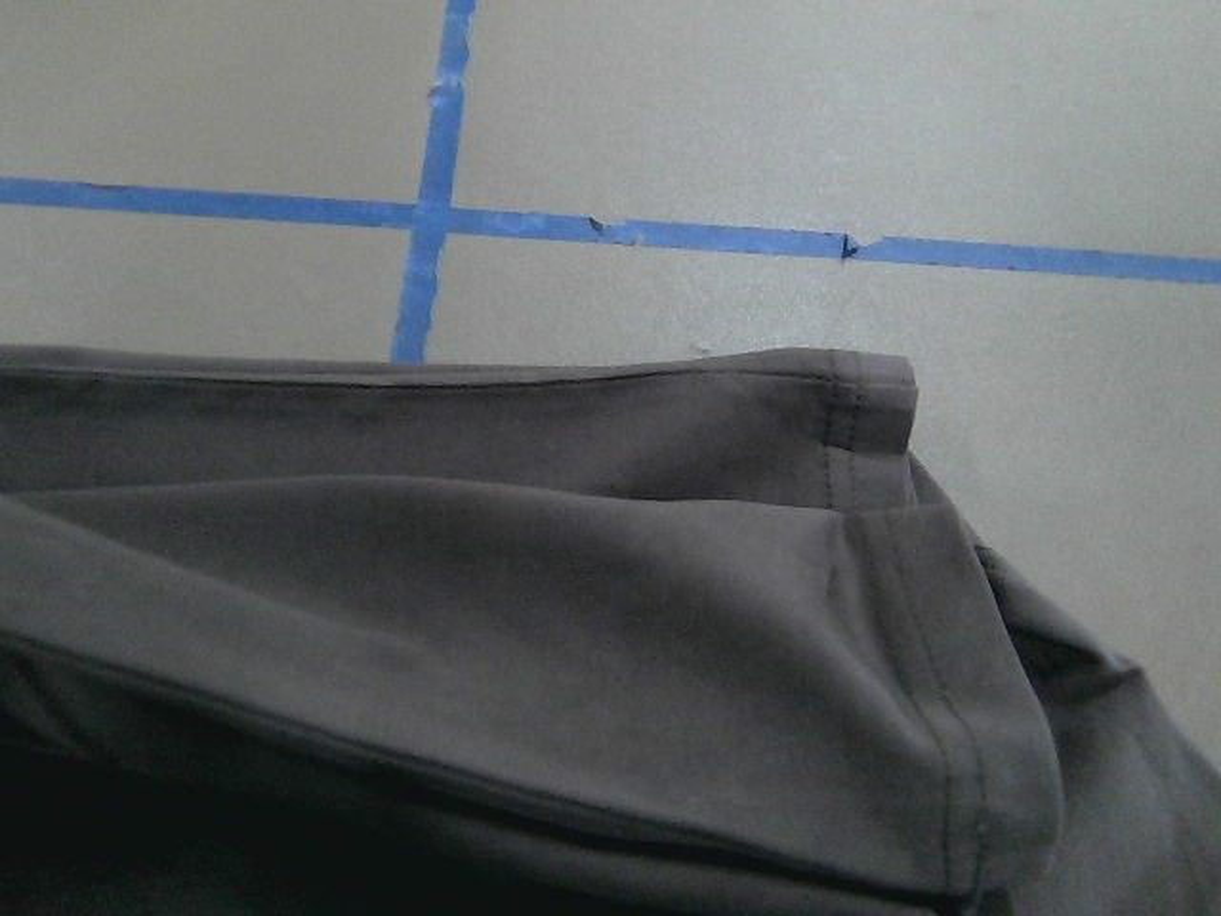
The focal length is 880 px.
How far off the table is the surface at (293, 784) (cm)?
0.0 centimetres
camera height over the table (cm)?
19.7 centimetres
